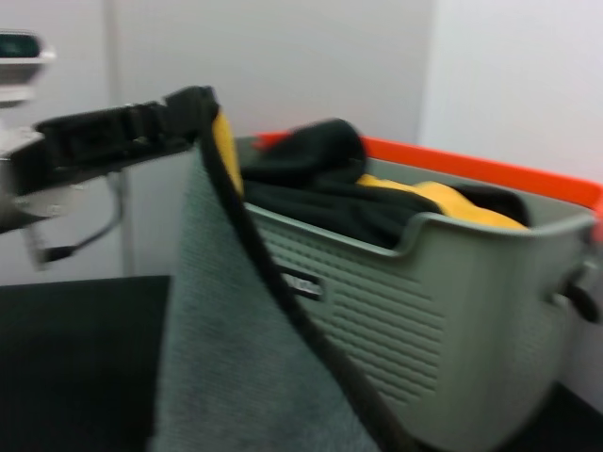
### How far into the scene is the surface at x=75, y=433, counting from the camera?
44.3 cm

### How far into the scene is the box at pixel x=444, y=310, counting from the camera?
41.5 cm

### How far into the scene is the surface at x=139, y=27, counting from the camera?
62.5 cm

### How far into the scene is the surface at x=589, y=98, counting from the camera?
61.1 cm

